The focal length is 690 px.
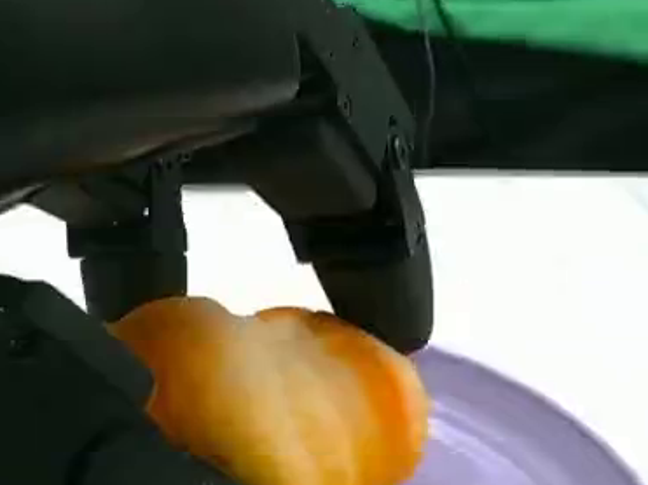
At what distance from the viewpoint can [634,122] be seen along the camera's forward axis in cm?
66.8

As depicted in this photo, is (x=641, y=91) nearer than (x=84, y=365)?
No

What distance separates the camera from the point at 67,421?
87 mm

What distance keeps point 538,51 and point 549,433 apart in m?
0.493

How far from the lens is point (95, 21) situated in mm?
66

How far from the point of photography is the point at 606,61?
2.112 feet

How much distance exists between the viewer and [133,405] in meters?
0.094

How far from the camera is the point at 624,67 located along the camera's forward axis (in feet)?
2.120

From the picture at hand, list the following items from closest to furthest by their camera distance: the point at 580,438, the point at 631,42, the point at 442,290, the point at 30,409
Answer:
1. the point at 30,409
2. the point at 580,438
3. the point at 442,290
4. the point at 631,42

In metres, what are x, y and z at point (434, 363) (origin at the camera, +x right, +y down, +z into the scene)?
(0.040, 0.045, 0.251)

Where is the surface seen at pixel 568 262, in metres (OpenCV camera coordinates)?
(0.135, 0.011, 0.383)

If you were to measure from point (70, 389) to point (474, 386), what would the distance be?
18.2cm

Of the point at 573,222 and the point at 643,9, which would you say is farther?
the point at 643,9

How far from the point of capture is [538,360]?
0.981 ft

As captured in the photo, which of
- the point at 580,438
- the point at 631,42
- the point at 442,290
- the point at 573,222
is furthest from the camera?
the point at 631,42

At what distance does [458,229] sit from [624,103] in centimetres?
34.0

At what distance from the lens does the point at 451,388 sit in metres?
0.247

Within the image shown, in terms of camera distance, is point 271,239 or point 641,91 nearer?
point 271,239

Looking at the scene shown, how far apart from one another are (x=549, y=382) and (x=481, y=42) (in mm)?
426

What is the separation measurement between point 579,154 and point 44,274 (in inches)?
20.48

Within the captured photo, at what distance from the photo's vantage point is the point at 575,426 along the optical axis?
221 millimetres

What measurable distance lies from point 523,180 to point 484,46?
0.197 meters

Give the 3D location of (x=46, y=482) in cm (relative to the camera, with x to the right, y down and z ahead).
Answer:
(-3.6, 3.1, 8.6)
